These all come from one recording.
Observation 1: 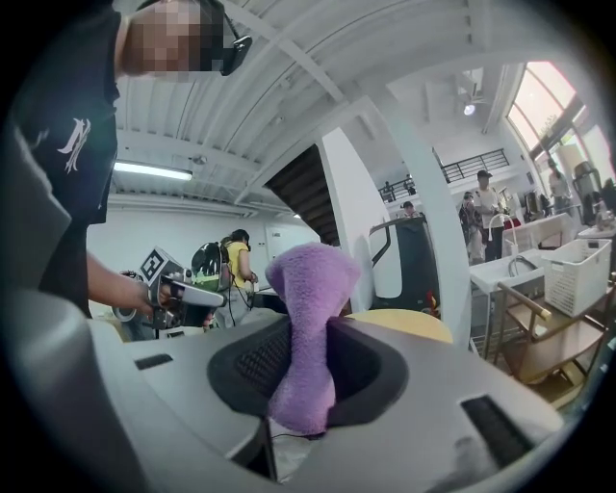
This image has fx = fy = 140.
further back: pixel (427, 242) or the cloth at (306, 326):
Pixel (427, 242).
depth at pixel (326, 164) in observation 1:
1.59 m.
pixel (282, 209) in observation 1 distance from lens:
3.74 m.
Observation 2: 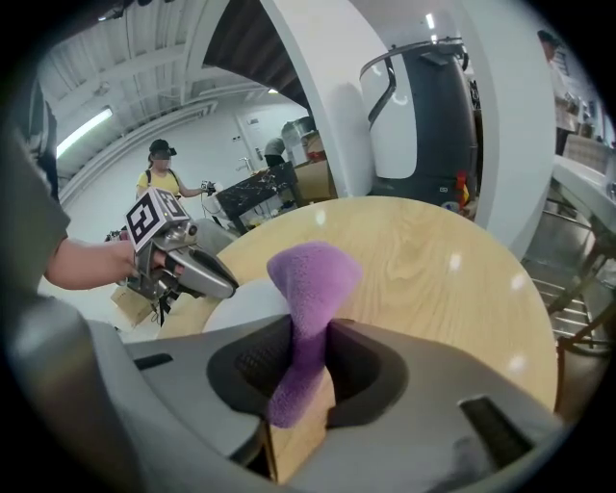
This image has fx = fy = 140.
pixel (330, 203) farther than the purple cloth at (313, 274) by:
0.28 m.
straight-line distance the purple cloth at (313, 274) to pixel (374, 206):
0.26 m.
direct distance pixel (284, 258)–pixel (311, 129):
2.21 m.
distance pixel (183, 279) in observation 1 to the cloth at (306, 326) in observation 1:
0.30 m.
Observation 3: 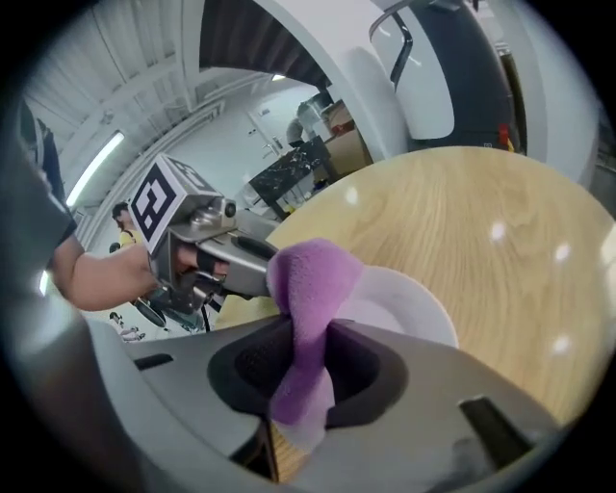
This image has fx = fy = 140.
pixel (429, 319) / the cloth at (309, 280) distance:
0.09 m.
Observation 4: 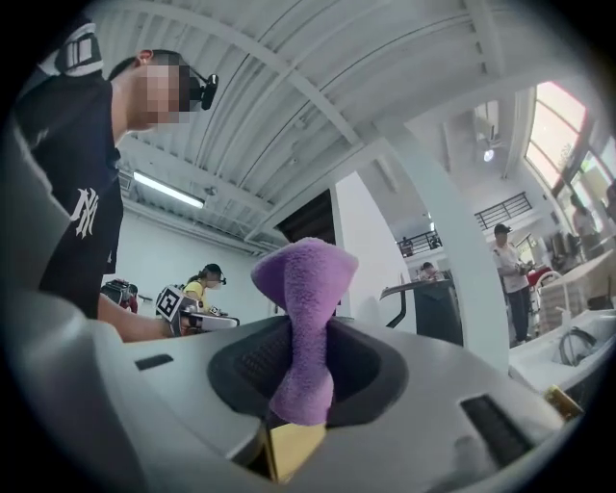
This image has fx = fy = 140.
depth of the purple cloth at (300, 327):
0.09 m.
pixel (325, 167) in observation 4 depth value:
1.51 m.
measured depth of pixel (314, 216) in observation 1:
3.13 m.
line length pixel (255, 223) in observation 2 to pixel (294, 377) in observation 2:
1.48 m.
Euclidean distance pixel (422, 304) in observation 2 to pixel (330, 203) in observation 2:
0.32 m.
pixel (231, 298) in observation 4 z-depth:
2.92 m.
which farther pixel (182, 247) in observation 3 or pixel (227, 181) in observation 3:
Pixel (227, 181) in observation 3.
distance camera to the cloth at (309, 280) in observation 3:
0.10 m.
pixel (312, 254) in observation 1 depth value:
0.11 m.
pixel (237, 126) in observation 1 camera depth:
1.41 m.
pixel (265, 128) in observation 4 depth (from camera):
1.26 m.
